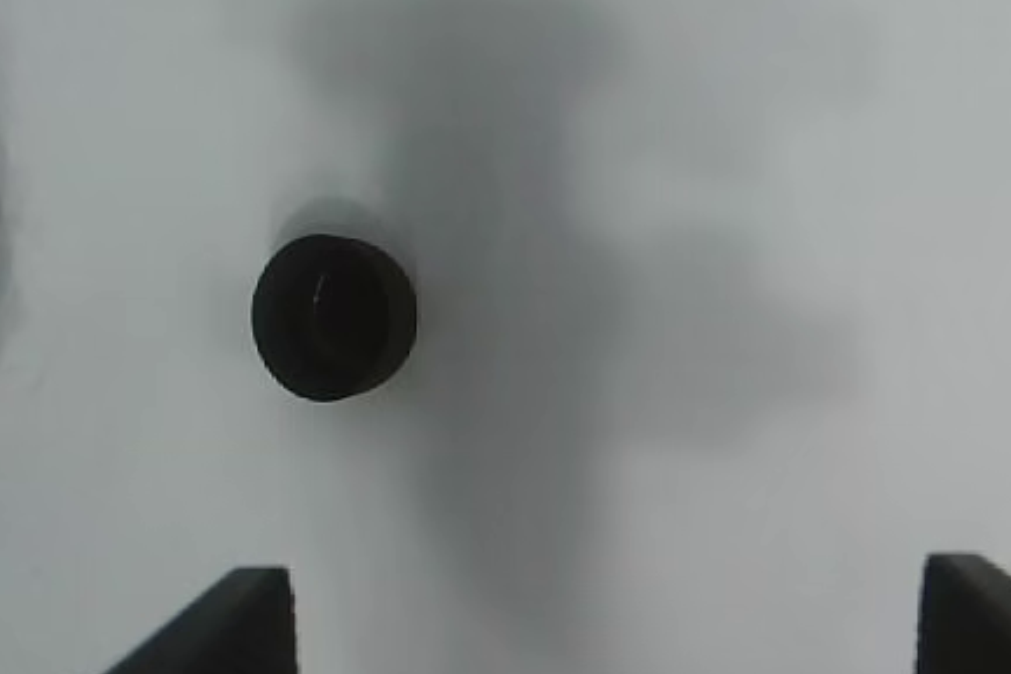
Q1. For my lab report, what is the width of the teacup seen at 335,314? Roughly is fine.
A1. Approximately 5 cm.

